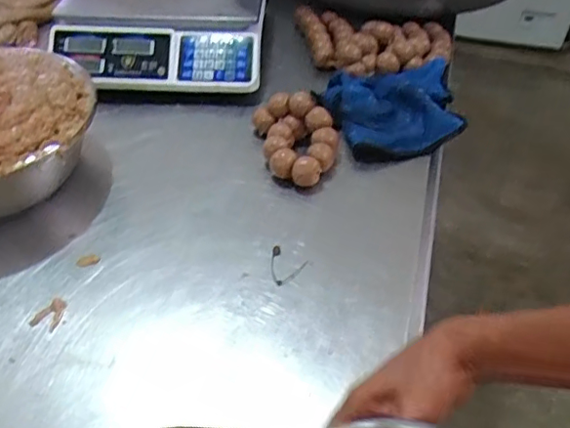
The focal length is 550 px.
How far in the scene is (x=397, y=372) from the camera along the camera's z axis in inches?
15.91

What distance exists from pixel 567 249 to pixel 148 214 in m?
1.406

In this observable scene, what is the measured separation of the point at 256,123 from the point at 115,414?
1.415 feet

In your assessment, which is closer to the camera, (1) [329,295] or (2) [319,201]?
(1) [329,295]

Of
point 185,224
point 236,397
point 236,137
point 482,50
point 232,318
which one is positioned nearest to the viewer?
point 236,397

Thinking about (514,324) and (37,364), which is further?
(37,364)

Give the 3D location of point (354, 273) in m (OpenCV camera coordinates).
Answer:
(0.079, 0.066, 0.619)

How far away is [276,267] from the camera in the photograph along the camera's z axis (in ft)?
2.035

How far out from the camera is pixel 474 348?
1.336 feet

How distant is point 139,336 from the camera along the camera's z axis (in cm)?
56.4

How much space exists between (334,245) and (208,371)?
207 millimetres

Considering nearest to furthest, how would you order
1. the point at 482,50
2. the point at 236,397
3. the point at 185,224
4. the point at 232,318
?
the point at 236,397
the point at 232,318
the point at 185,224
the point at 482,50

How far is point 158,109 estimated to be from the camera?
0.811 m

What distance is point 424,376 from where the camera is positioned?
1.292 feet

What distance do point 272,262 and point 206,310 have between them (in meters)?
0.094

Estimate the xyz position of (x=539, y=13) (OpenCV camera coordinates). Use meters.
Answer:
(0.936, -0.739, 2.020)

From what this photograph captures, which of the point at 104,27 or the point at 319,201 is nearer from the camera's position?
the point at 319,201

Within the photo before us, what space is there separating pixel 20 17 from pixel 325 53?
534mm

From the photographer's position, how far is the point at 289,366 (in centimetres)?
53.4

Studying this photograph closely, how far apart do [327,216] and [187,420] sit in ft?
0.954

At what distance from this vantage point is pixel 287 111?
2.468ft

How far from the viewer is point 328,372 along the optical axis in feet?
1.747

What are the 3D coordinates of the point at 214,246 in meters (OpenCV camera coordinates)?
(-0.083, 0.038, 0.647)
